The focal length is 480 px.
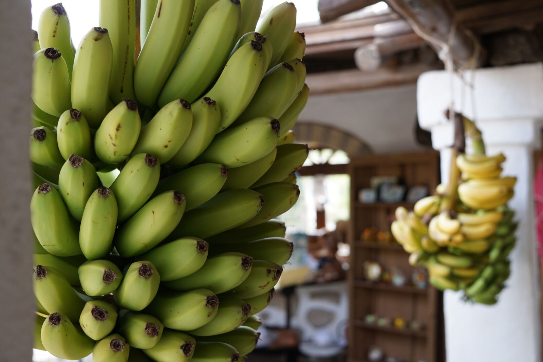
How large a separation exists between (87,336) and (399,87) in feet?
11.0

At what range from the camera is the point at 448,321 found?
2.08 metres

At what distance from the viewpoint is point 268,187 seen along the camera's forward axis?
1.94 ft

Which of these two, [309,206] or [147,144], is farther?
[309,206]

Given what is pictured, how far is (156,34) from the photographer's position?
513 millimetres

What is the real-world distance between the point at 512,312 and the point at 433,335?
141 centimetres

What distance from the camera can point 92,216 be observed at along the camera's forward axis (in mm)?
437

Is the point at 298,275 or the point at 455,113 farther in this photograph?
the point at 298,275

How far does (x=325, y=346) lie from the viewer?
376 centimetres

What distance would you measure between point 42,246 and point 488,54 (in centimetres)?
204

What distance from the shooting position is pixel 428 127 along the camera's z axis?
7.06 feet

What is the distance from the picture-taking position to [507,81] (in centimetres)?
198

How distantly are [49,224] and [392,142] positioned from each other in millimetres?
3496

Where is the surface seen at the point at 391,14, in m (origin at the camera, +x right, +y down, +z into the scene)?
(0.57, -0.78, 2.27)

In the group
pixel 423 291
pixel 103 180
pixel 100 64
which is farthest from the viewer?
pixel 423 291

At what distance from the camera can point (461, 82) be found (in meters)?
2.04

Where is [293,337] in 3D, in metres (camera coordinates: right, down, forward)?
(0.17, 1.22, 3.75)

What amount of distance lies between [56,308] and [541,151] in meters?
3.05

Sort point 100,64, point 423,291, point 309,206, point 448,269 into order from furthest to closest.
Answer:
point 309,206 → point 423,291 → point 448,269 → point 100,64

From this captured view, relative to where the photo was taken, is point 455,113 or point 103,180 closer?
point 103,180

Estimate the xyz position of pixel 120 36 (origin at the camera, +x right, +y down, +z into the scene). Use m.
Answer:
(-0.16, -0.16, 0.52)

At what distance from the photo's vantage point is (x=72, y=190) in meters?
0.45

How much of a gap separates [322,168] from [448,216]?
2847 millimetres
